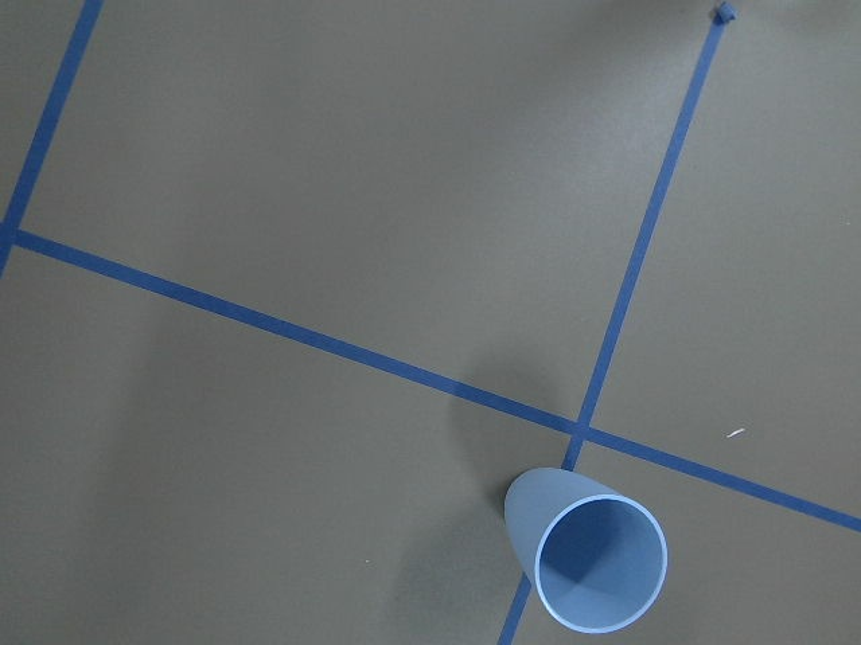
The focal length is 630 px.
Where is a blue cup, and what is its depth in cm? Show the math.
Position in the image: (589, 550)
Edge pixels: (544, 467), (633, 619)
Size in the image = sqrt((633 - 544)^2 + (619 - 467)^2) = 176 px
Physical size ≈ 10.6 cm
Depth = focal length * physical size / size in the image = 630 * 10.6 / 176 = 37.9 cm
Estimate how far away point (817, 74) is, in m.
0.474
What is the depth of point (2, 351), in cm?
38.7
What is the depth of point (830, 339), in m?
0.485
